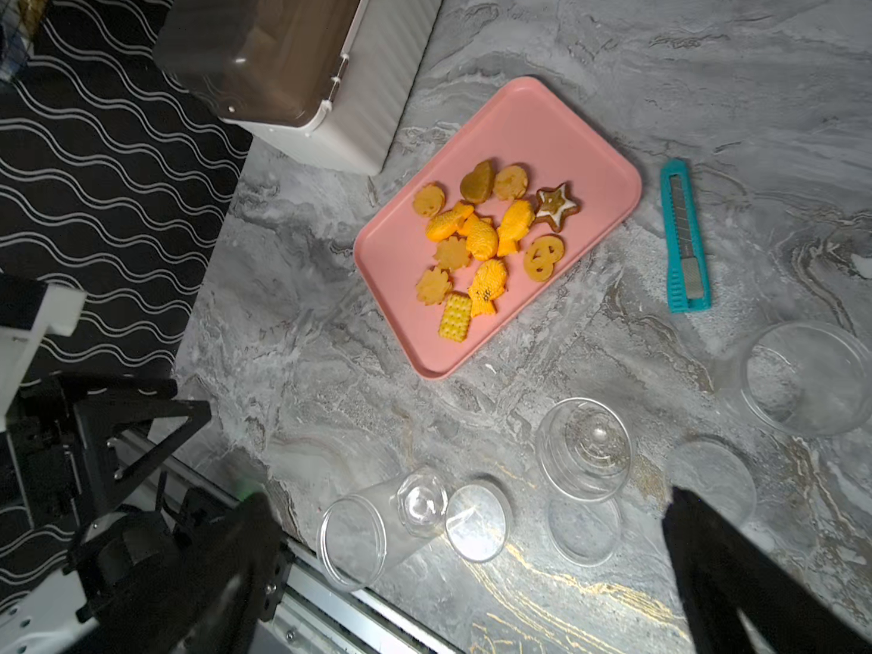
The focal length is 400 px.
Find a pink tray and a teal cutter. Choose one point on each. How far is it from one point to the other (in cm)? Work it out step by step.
Pink tray: pixel (525, 128), depth ≈ 47.3 cm
Teal cutter: pixel (688, 285), depth ≈ 35.6 cm
Offset in the image plane ≈ 21.8 cm
Depth offset = 47.3 − 35.6 = 11.7 cm
Total distance = √(offset in the image plane² + depth offset²) = √(21.8² + 11.7²) = 24.7 cm
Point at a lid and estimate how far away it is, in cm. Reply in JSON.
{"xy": [255, 32], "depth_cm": 36.8}
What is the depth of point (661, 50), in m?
0.433
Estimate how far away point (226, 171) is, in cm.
71.6
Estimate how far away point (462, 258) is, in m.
0.454
